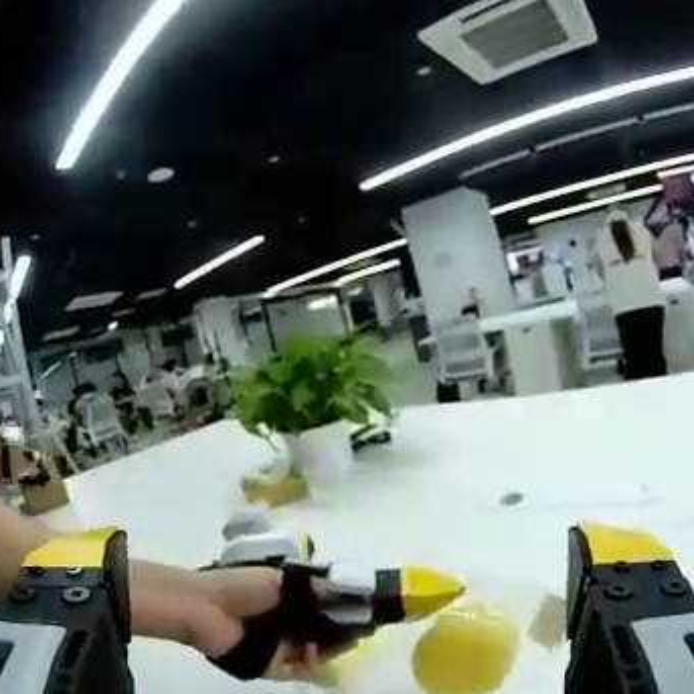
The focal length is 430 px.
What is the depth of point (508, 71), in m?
2.266
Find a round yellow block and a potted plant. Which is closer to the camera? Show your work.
Round yellow block: pixel (466, 656), depth ~ 22.6 cm
Potted plant: pixel (316, 389), depth ~ 86.6 cm
Comparison: 22.6 < 86.6
Answer: round yellow block
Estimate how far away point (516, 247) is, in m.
5.894
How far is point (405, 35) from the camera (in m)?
2.165
